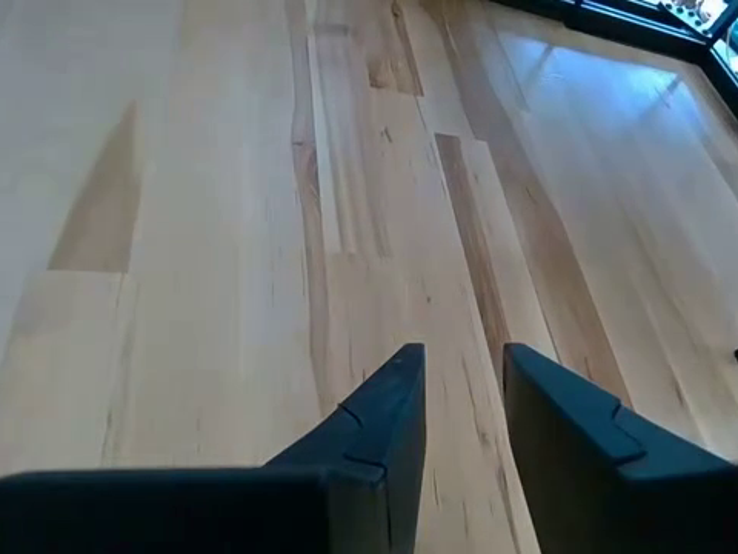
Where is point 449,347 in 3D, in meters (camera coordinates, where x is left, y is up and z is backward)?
(-0.045, -0.038, -0.269)

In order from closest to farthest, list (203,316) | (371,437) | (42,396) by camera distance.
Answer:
(371,437), (42,396), (203,316)

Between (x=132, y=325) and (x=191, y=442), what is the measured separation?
2.36 inches

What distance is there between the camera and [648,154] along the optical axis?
17.11 inches

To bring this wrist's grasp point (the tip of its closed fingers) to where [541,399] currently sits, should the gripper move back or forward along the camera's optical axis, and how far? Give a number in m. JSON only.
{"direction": "back", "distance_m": 0.029}

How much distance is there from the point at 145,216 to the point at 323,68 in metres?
0.182

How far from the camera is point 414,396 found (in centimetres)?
8.0

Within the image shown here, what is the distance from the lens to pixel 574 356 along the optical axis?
0.942 ft

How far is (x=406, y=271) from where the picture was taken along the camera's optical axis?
29.0 cm

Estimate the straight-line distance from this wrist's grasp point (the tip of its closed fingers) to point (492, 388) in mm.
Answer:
166

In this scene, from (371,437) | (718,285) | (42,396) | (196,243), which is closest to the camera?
(371,437)

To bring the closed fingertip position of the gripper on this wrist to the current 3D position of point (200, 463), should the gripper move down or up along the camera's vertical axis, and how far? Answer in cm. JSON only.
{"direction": "down", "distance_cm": 5.7}

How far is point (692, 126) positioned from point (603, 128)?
5.48 inches

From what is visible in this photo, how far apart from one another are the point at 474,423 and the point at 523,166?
0.212m

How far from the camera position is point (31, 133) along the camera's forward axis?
0.912ft

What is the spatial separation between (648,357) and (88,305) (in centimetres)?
31.2

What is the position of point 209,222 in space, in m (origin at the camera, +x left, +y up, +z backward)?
(0.083, 0.029, -0.274)

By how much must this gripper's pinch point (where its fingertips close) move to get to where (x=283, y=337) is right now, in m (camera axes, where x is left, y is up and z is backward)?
(0.064, -0.011, -0.141)

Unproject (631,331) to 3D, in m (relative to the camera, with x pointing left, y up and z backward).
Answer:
(-0.172, -0.036, -0.310)

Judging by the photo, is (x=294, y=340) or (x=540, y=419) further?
(x=294, y=340)

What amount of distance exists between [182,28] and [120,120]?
0.102 m

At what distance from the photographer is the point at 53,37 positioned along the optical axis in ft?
1.051

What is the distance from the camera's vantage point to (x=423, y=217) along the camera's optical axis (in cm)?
31.7

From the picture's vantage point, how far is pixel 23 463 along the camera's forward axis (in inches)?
7.73

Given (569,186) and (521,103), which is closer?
(569,186)

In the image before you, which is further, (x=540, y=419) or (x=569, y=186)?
(x=569, y=186)

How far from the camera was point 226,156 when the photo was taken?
0.303 metres
